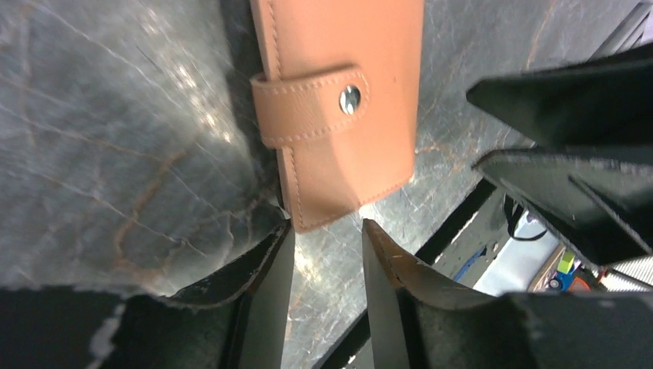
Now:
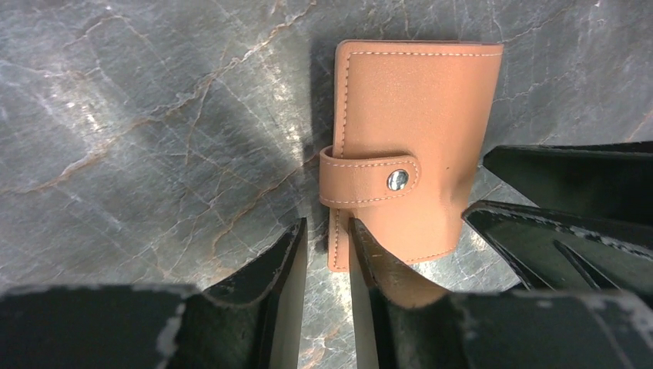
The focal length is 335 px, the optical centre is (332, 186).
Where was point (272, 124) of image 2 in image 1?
[152, 69]
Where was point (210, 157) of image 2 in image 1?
[71, 130]
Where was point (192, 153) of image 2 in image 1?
[37, 128]
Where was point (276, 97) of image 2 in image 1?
[146, 28]
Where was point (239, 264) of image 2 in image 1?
[163, 260]
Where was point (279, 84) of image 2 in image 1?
[146, 8]
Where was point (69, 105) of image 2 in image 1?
out of view
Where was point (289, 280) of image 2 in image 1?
on the gripper
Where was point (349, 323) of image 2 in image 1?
[311, 288]
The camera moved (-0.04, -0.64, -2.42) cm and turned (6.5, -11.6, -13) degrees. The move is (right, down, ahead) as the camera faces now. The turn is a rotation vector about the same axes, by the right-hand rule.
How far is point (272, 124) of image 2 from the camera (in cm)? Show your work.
Match in image 1: (152, 69)
Lens distortion: small
Without the rotation = (152, 69) rotated by (-6.5, 11.6, 13) degrees = (259, 91)
Shift in y = 91 − 124 = -33 px
Pixels from centre = 91 − 186 = -95 px
Depth = (focal length × move down − pixels from centre × move ahead) / shift = (335 × (-0.64) − (-95) × (-2.42)) / (-33) = (-214.4 − 229.9) / (-33) = -444.3 / (-33) = 13.5 cm
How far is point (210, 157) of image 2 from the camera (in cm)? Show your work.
Match in image 1: (71, 130)
Lens distortion: small
Without the rotation = (71, 130) rotated by (-6.5, 11.6, 13) degrees = (181, 130)
Shift in x = 181 − 210 = -29 px
Pixels from centre = 181 − 332 = -151 px
Depth = (focal length × move right − pixels from centre × move ahead) / shift = (335 × (-0.04) − (-151) × (-2.42)) / (-29) = (-13.4 − 365.42) / (-29) = -378.82 / (-29) = 13.1 cm
